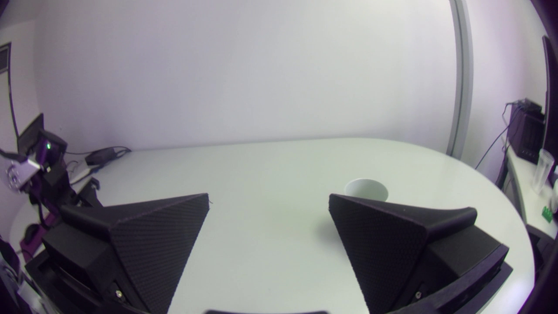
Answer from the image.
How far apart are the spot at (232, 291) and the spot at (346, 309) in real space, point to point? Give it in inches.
approx. 7.0 inches
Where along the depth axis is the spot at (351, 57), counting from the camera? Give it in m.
approx. 0.639 meters
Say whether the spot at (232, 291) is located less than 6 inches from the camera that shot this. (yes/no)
no
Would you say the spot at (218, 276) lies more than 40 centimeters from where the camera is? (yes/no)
no
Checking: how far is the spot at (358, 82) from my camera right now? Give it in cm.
approx. 67.4 centimeters
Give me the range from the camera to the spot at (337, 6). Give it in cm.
approx. 56.3 centimeters
